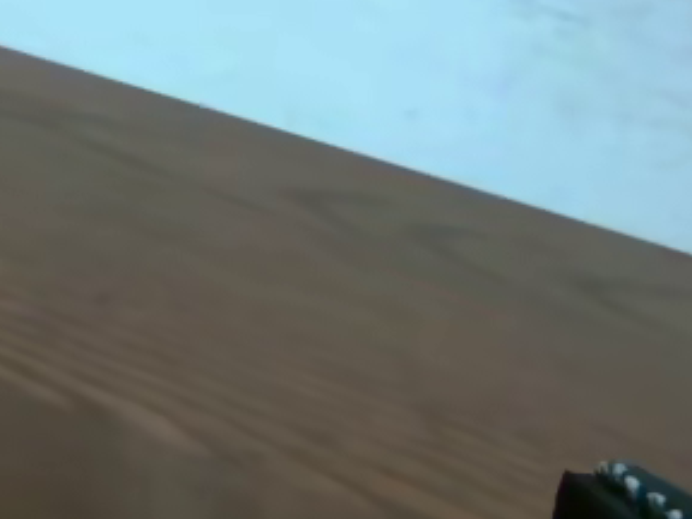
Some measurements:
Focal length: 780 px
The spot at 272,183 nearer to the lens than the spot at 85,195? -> no
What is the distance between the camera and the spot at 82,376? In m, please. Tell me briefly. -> 0.334 meters.
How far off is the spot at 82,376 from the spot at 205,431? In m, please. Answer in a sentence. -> That's roughly 0.060 meters.
